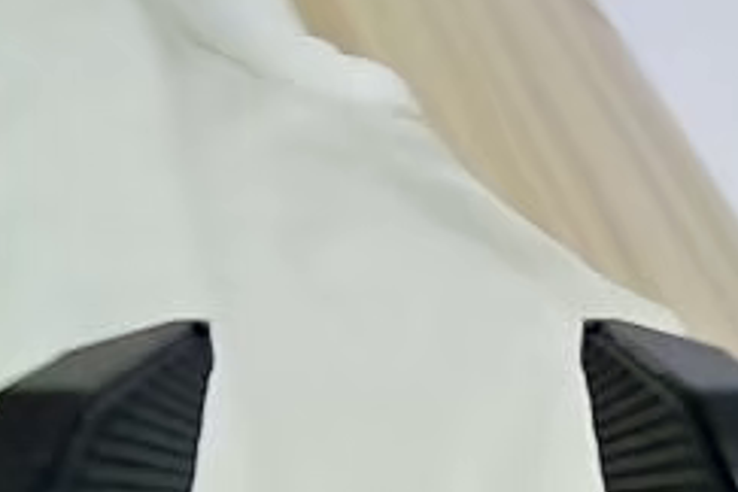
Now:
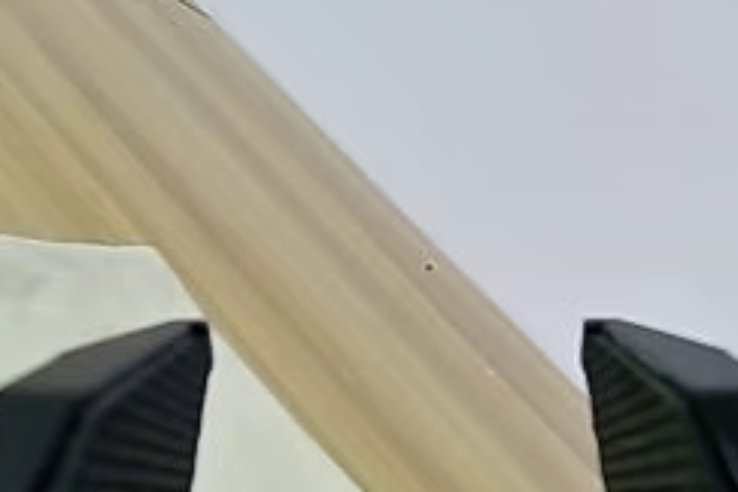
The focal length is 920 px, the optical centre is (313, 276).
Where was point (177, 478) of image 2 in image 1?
on the gripper
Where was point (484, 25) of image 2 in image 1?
out of view
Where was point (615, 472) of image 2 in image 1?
on the gripper
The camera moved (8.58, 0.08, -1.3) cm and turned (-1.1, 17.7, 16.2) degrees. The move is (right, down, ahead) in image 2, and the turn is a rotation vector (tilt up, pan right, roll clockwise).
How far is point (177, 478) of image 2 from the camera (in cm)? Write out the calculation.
In image 1: it moves with the camera, so can't triangulate
Depth by eye ≈ 9.1 cm
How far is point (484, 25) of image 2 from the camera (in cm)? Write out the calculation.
In image 1: out of view, so can't triangulate
Depth by eye ≈ 66.2 cm
